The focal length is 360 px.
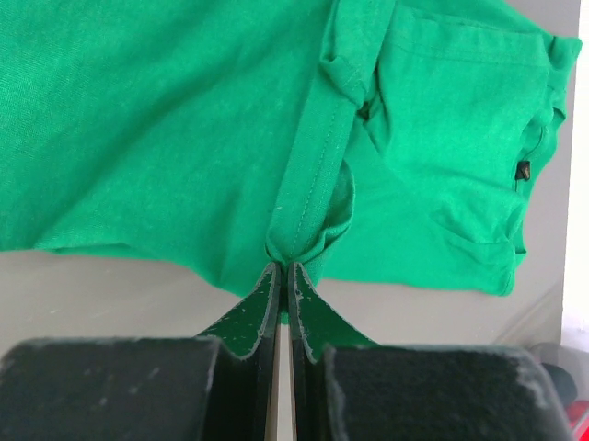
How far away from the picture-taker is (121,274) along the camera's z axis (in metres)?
0.17

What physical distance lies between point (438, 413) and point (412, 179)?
0.740 ft

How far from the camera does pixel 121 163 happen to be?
155mm

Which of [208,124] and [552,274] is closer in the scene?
[208,124]

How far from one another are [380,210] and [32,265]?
189 millimetres

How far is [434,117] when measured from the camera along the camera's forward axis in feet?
0.80

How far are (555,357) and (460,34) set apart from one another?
355 millimetres

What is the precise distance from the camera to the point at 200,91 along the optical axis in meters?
0.17

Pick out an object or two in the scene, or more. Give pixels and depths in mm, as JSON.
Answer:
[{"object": "green t-shirt", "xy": [313, 202], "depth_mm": 171}]

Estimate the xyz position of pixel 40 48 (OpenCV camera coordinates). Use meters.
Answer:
(-0.096, -0.067, 0.136)

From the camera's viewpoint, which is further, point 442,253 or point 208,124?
point 442,253

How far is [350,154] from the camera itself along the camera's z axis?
210mm

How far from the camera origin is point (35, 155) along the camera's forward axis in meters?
0.14

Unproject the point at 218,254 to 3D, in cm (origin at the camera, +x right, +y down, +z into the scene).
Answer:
(-3.8, 1.5, 18.0)

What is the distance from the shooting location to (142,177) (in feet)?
0.52

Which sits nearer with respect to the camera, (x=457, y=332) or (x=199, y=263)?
(x=199, y=263)

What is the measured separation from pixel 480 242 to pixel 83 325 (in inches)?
11.19

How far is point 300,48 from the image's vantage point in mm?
177
